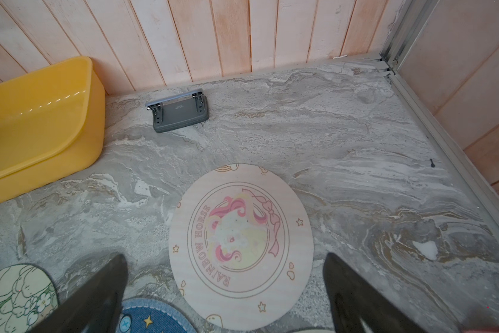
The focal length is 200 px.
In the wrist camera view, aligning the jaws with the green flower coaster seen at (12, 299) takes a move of 11.0 inches left and 7.4 inches down.
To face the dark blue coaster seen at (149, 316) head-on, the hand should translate 3.5 inches left and 6.5 inches down.
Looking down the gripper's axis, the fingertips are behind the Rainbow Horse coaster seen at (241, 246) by 4.3 inches.
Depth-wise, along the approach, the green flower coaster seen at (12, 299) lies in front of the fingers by 3.4 inches.
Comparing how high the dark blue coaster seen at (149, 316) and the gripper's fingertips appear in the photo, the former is lower.
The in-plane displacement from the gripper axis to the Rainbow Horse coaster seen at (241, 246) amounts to 0.6 inches right and 4.7 inches down.
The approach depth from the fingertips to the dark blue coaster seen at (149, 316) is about 2.4 inches.
